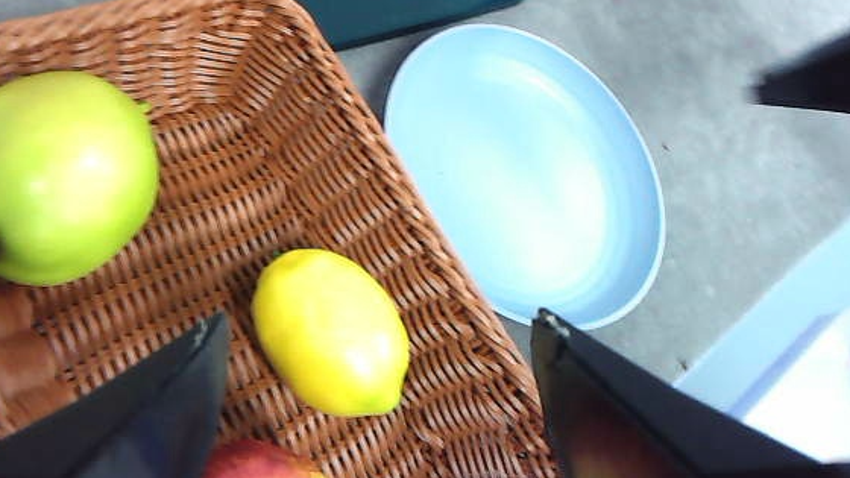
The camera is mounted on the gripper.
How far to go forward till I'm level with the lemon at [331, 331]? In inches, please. I'd say 4.8 inches.
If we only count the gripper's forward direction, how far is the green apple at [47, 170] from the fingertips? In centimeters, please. 11.2 centimeters ahead.
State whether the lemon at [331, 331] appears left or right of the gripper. For the lemon at [331, 331], it's left.
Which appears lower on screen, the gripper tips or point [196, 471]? Point [196, 471] is lower in the picture.
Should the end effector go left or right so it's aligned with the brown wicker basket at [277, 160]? Should be left.
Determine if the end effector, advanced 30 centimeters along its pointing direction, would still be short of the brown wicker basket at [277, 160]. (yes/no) No.
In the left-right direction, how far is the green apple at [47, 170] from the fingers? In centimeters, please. From here, 11.5 centimeters left.
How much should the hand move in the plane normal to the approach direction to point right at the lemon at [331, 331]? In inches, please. To line the gripper up with the lemon at [331, 331] in its own frame, it should move 0.8 inches left and 2.9 inches down.
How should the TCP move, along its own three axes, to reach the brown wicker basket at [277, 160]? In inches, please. It's 2.1 inches left, 1.4 inches down and 8.7 inches forward.
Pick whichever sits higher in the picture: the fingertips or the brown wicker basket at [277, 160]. In the picture, the brown wicker basket at [277, 160] appears higher than the fingertips.
